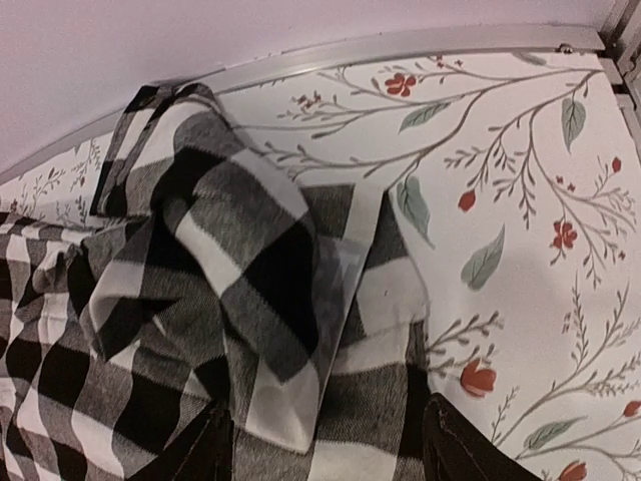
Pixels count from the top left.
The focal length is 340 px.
[request] Guess how far the point at column 34, row 320 is from the lens. (Unit: cm) Leave out the unit.
[reply] 20.1
[request] Is the point at column 244, row 405 at less than 5.9 cm from the camera? Answer yes or no.
[reply] No
[request] How far is the point at column 317, row 39 to the point at column 34, row 320, in cm? Leave out the unit.
[reply] 30.0
[request] whats closer to the camera the point at column 449, row 411 or the point at column 410, row 62
[reply] point at column 449, row 411
[request] Quick one: depth of the point at column 370, row 433, in cm? Leave out the unit.
[reply] 12.2
[request] Could you check if the point at column 283, row 327 is closer to the camera than 4.6 cm? Answer yes or no.
[reply] No
